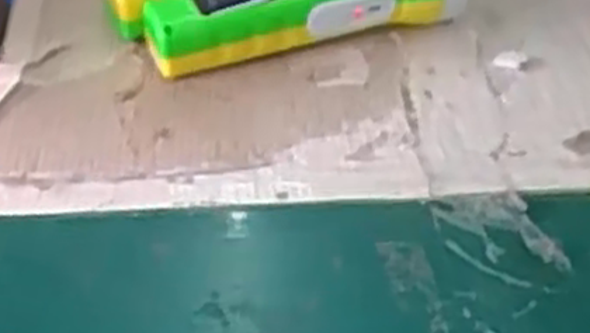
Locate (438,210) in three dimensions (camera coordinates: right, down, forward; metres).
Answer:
(0.063, 0.019, 0.475)

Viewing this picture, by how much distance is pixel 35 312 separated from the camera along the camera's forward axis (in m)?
0.415

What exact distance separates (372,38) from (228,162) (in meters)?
0.125

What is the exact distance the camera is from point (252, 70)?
0.551m

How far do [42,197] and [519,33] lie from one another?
0.270 meters

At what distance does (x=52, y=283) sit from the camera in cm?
42.9

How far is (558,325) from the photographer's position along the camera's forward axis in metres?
0.423

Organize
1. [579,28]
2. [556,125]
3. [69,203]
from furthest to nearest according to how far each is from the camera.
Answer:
[579,28] > [556,125] > [69,203]

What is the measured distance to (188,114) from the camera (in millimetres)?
528

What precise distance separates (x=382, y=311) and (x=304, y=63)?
0.172 meters

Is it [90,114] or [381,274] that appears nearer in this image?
[381,274]

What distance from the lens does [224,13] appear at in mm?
546

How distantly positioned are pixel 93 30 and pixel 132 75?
42 millimetres

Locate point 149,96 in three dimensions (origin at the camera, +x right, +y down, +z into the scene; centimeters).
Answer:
(-7.2, -3.5, 53.8)

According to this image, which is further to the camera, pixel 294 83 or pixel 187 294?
pixel 294 83

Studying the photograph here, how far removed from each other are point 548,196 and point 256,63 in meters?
0.163

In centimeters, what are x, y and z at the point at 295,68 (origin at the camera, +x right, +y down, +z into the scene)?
(0.0, -5.0, 55.4)

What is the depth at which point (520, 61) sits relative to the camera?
0.564 m

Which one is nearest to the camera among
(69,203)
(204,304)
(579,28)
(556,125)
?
(204,304)

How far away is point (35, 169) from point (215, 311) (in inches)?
4.77

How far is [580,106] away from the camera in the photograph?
1.762 ft

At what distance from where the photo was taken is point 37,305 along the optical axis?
419 mm
